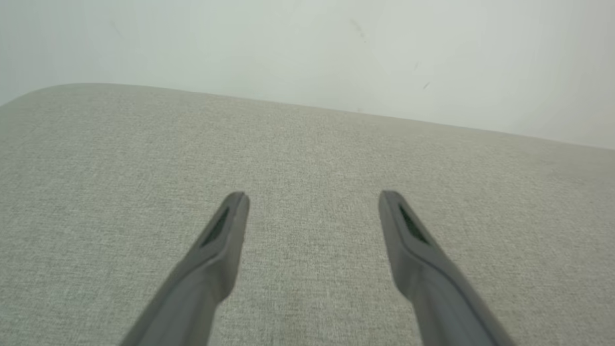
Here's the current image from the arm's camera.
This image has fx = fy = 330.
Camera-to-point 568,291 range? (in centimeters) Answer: 22.0
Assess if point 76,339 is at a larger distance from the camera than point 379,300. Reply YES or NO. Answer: NO
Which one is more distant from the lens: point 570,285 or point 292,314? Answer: point 570,285
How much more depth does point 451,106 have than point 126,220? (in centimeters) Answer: 41.6
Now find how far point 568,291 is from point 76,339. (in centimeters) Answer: 29.2
